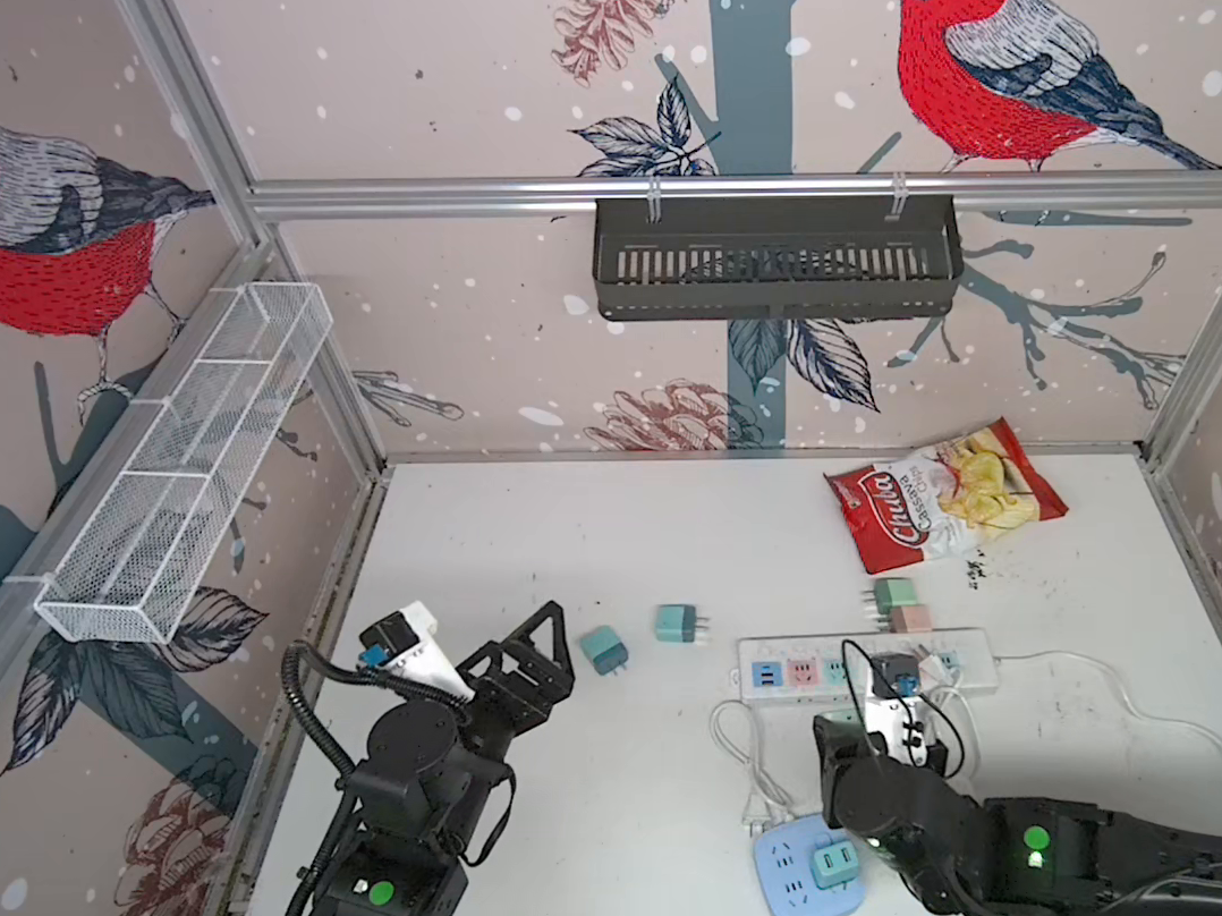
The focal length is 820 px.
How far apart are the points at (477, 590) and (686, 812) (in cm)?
40.6
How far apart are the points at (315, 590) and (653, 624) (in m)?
0.496
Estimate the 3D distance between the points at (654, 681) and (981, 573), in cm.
45.4
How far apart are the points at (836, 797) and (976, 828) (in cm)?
9.7
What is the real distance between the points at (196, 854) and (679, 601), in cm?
59.6
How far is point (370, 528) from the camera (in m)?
1.169
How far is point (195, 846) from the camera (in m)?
0.882
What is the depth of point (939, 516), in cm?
110.2
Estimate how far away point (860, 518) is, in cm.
112.4
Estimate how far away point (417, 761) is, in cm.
53.3
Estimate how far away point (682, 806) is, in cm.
90.6
